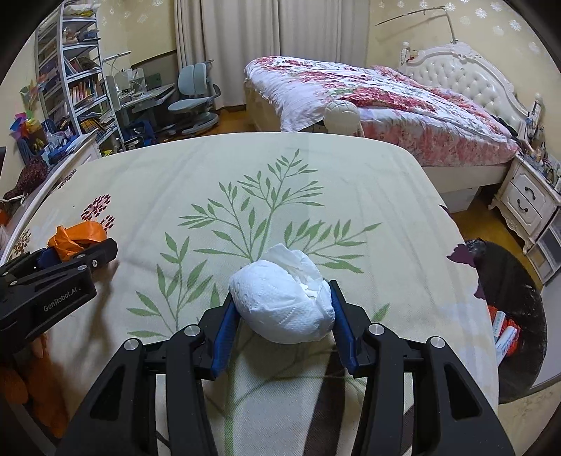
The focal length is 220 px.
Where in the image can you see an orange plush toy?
(20, 379)

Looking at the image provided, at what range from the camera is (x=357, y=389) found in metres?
0.093

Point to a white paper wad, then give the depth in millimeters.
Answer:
(281,301), 85 millimeters

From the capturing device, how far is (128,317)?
11.9cm

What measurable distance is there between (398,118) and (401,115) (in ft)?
0.098

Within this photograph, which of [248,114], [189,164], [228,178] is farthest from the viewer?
[248,114]

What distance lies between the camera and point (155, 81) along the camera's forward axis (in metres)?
1.805

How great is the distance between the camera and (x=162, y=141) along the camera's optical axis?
6.506ft

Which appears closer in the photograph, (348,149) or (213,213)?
(213,213)

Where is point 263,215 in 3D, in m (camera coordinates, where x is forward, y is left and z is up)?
(0.185, 0.017, 0.017)

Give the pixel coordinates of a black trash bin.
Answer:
(518, 301)

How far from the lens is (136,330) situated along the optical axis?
0.373 ft

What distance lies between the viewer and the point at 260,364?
0.106m

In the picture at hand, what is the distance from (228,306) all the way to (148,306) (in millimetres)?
81

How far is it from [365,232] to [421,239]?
0.057m

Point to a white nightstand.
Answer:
(526, 203)

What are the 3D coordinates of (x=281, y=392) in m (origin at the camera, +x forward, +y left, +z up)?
(0.095, 0.001, -0.085)

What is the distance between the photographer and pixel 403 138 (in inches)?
22.30

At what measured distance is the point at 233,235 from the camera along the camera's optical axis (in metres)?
0.170

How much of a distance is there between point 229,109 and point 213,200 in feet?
9.370

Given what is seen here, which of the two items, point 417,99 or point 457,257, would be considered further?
point 417,99
